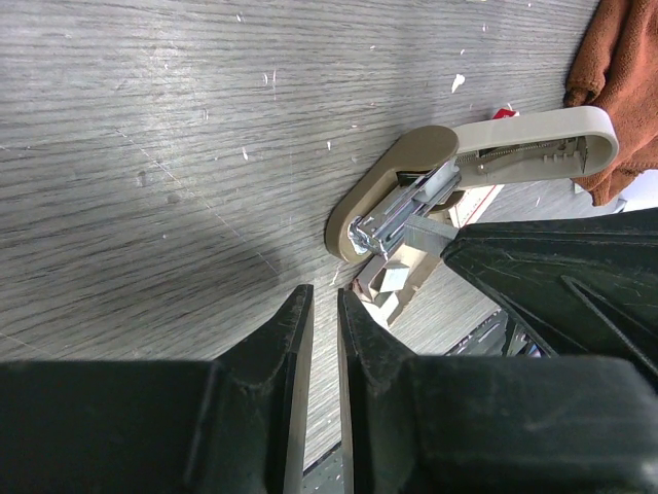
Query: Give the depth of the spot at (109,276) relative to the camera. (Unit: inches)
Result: 4.1 inches
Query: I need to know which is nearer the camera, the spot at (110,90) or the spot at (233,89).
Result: the spot at (110,90)
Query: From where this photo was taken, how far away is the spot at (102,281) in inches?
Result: 4.1 inches
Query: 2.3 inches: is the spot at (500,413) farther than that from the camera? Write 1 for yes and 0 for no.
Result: 0
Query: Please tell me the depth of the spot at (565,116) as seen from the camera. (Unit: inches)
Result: 5.7 inches
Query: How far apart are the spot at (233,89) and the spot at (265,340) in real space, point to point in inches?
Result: 2.7 inches
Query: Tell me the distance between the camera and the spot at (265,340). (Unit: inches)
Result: 3.7 inches
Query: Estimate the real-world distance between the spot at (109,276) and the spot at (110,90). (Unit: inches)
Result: 1.8 inches
